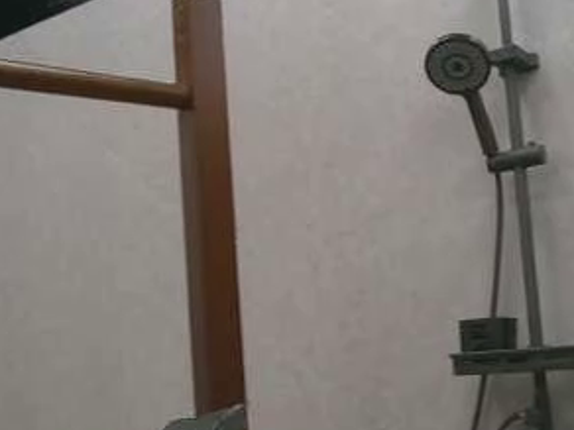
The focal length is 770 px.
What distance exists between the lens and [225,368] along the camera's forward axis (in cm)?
69.9

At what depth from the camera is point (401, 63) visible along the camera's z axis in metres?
1.632

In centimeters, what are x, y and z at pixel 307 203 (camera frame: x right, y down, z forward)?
(5.1, -2.6, 174.9)

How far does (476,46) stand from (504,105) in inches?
8.96

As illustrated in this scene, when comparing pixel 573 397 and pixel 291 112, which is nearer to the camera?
pixel 573 397

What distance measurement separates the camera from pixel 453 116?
60.66 inches

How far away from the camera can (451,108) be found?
5.071 feet

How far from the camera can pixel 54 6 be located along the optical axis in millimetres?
5160

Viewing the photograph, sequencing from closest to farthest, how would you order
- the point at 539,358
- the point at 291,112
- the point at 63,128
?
the point at 539,358
the point at 291,112
the point at 63,128

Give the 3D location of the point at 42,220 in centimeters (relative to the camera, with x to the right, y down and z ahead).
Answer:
(-69.8, 2.0, 234.6)

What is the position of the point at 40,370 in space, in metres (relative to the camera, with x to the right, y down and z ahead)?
(-0.690, 0.443, 2.278)

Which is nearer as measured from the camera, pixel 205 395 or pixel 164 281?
pixel 205 395

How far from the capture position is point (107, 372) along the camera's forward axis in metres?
2.090

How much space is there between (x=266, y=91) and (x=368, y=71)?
0.287m

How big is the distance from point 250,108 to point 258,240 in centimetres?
32.0

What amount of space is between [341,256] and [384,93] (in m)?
0.363

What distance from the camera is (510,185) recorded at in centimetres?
143.8

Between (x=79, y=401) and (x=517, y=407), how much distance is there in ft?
4.133

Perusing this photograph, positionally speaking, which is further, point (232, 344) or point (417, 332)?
point (417, 332)

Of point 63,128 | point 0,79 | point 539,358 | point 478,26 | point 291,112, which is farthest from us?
point 63,128

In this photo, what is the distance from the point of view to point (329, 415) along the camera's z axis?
5.395 feet

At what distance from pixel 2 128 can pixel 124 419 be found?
40.75 inches

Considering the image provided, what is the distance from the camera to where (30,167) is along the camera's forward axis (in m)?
2.407
